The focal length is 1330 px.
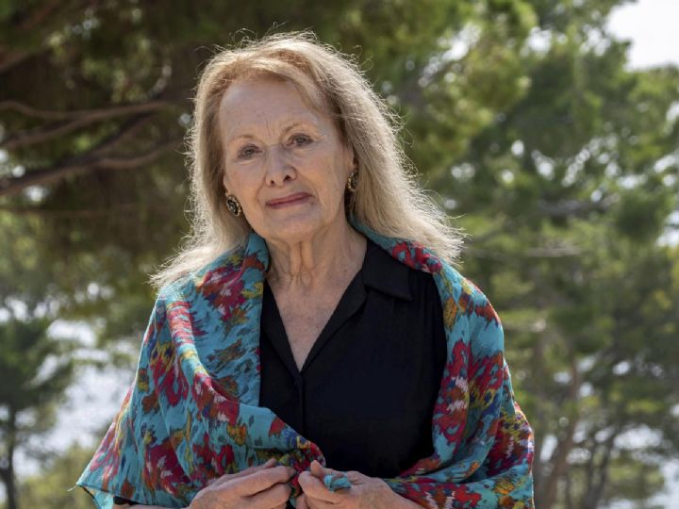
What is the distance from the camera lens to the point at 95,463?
2.54 meters

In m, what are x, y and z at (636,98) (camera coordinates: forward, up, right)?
(23.97, 2.80, 5.31)

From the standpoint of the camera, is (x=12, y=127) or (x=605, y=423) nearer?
(x=12, y=127)

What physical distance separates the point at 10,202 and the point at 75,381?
1254 centimetres

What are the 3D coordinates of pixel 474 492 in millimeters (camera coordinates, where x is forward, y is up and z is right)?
(2348, -419, 238)

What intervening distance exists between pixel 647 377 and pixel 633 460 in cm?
376

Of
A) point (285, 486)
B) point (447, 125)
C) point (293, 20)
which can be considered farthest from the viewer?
point (447, 125)

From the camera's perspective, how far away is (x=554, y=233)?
2376 centimetres

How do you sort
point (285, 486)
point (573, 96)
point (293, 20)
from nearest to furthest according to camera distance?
point (285, 486)
point (293, 20)
point (573, 96)

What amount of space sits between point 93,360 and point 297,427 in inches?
955

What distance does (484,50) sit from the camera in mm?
13574

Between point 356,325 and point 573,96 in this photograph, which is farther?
point 573,96

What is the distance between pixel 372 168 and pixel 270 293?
1.03 feet

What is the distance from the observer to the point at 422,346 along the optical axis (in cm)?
243

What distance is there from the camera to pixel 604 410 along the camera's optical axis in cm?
2938

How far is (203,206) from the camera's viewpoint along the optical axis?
272 centimetres

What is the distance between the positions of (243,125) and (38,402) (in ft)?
70.6

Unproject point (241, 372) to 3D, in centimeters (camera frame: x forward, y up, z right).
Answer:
(240, -21, -18)

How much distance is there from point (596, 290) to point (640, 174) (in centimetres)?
339

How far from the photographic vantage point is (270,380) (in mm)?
2412

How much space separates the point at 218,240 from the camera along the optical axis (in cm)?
270

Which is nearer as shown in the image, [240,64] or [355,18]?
[240,64]

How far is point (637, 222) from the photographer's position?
19.8 metres
